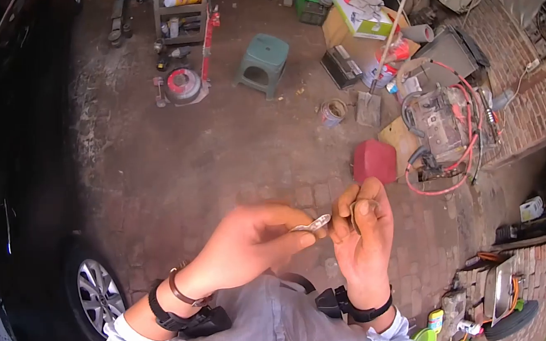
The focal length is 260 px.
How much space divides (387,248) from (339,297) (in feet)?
0.422

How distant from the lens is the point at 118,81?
158.2 cm

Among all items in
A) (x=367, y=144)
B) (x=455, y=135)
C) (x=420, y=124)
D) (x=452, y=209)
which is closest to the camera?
(x=455, y=135)

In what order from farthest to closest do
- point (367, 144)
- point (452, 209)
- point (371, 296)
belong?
1. point (452, 209)
2. point (367, 144)
3. point (371, 296)

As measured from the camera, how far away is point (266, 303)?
33.5cm

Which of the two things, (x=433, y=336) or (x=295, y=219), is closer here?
(x=295, y=219)

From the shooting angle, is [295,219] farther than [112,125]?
No

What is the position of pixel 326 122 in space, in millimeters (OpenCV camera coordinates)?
(394, -345, 1822)

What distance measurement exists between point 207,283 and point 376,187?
20.4cm

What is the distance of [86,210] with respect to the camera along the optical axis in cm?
128.1

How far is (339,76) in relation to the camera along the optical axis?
193.0cm

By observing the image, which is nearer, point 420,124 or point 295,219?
point 295,219

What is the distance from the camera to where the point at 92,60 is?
1.544 meters

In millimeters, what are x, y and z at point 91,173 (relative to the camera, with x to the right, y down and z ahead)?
(-1174, 39, 1354)

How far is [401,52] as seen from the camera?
1700 mm

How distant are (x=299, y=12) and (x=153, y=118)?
1697 mm

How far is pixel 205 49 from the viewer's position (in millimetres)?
1289

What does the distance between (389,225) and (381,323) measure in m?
0.177

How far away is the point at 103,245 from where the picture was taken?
1256 mm

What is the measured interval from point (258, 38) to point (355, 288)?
1.623m

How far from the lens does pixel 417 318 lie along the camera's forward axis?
168.3 cm

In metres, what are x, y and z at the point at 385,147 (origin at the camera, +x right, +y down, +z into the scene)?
(0.778, -0.149, 1.644)

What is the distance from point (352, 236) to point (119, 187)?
1522mm
